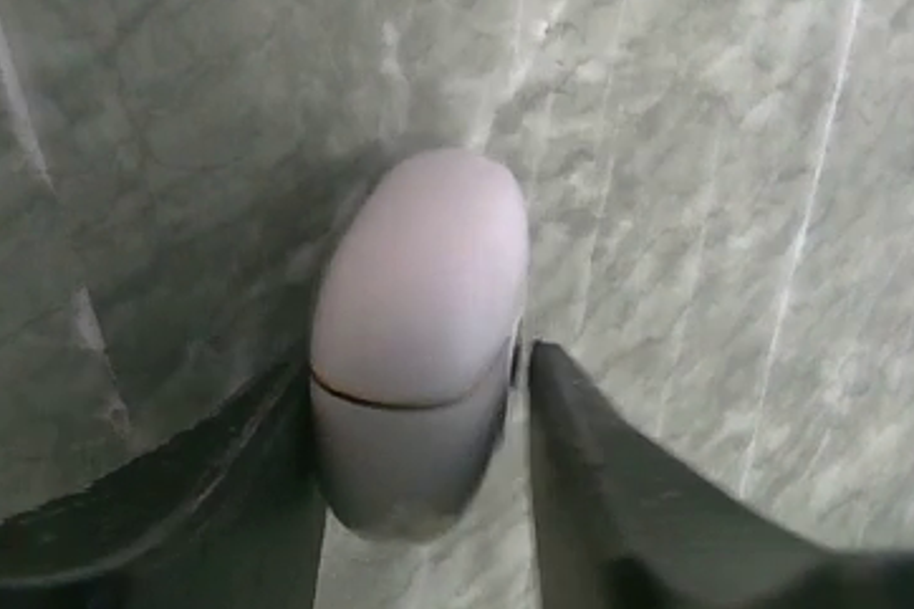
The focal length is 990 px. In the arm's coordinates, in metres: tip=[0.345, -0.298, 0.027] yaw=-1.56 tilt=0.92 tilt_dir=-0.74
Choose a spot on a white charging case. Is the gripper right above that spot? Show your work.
White charging case: at (417, 309)
Where the gripper would land: (376, 335)
Gap right in the picture ≈ -0.020 m, after correcting for the viewing angle (in raw pixels, the point is right of the landing spot)
Gap up in the picture ≈ 0.018 m
Picture right, in the arm's axes = (cos(yaw), sin(yaw)) = (cos(-1.56), sin(-1.56)) = (0.011, -1.000)
Picture up, in the arm's axes = (-sin(yaw), cos(yaw)) = (1.000, 0.011)
Move = gap right × picture right + gap up × picture up = -0.020 × (0.011, -1.000) + 0.018 × (1.000, 0.011) = (0.018, 0.020) m
Goal = tip + move = (0.345, -0.298) + (0.018, 0.020) = (0.363, -0.278) m
Distance to move = √(0.018² + 0.020²) = 0.027 m
Lined up (within 0.02 m)? 0.027 ≥ 0.02, so no
